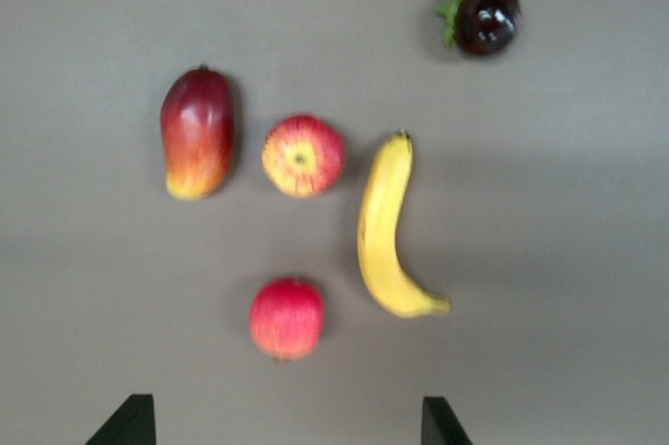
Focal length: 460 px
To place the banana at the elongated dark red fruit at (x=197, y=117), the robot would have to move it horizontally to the left in the image.
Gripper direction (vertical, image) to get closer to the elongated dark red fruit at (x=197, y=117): up.
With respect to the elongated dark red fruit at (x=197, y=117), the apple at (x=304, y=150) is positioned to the right in the frame.
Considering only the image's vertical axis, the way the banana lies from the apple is down.
